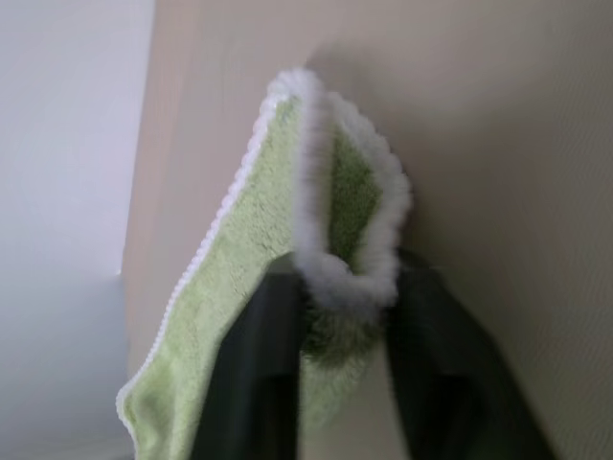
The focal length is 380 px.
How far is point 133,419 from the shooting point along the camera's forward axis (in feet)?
0.843

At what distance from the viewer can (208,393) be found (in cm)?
6.2

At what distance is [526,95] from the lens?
0.074 metres

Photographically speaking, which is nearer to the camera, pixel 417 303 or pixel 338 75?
pixel 417 303

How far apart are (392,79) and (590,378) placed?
0.078 meters

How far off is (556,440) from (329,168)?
0.077m

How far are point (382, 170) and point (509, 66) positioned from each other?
3.4 cm

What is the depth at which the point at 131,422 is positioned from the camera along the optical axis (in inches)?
10.09

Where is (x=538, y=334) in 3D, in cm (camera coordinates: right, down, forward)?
(4.7, 2.1, 7.5)

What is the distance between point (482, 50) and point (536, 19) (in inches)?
0.42

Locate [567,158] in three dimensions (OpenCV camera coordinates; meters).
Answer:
(0.049, -0.013, 0.069)

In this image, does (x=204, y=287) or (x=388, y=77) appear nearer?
(x=388, y=77)

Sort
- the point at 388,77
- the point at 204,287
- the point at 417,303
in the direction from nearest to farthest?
1. the point at 417,303
2. the point at 388,77
3. the point at 204,287

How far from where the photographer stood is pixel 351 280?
7.4cm

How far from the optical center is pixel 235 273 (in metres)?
0.159

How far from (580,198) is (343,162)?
5.3cm

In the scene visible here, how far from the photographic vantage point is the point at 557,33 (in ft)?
0.228

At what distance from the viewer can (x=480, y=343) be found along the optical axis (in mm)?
63

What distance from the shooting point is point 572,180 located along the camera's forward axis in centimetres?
6.9

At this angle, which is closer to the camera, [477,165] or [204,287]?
[477,165]

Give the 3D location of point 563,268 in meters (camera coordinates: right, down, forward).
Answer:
(0.050, 0.008, 0.071)

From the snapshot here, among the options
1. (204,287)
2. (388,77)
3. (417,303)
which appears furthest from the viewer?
(204,287)
